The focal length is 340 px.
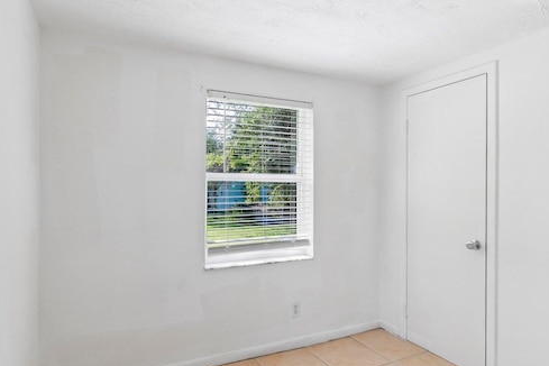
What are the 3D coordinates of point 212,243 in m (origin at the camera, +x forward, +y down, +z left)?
(2.62, 0.47, 0.48)

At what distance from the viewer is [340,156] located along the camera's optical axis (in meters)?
3.15

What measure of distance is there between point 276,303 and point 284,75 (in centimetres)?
188

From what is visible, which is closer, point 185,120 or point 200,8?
point 200,8

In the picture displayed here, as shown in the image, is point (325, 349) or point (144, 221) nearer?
point (144, 221)

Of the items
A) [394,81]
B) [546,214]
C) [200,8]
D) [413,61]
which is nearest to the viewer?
[200,8]

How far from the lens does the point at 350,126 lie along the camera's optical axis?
3.22 m

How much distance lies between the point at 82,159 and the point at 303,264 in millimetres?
1894

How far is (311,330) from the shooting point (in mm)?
2983

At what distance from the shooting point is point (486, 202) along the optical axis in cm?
252

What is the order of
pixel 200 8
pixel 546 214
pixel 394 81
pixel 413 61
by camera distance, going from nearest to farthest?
pixel 200 8
pixel 546 214
pixel 413 61
pixel 394 81

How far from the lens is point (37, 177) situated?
1.95 meters

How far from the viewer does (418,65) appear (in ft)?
9.33

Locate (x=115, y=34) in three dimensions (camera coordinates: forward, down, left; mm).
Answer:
(2122, -948, 1019)

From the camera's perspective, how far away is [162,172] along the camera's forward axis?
236cm

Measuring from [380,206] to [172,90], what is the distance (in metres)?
2.18

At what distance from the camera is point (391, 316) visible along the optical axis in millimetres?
3269

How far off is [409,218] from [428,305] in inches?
28.8

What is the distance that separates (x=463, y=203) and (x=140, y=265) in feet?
7.80

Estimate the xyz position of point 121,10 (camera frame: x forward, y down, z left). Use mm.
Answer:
(1856, -958, 852)

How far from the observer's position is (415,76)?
3.04 metres

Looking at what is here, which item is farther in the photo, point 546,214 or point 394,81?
point 394,81

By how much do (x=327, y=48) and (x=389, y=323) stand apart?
2.51 meters
